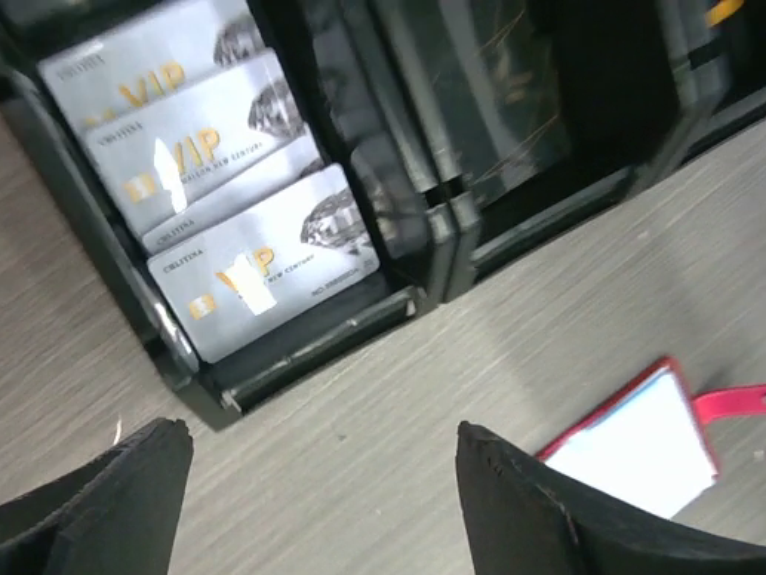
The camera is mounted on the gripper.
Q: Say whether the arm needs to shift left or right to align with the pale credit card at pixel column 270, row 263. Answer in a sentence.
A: The pale credit card at pixel column 270, row 263 is positioned to the gripper's left.
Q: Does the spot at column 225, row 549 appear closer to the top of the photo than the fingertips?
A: No.
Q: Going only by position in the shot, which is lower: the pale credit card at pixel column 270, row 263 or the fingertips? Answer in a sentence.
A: The fingertips are lower in the shot.
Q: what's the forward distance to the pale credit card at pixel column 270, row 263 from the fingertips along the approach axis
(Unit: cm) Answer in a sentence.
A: Along the tool axis, the pale credit card at pixel column 270, row 263 sits beyond the tool tip by 12 cm.
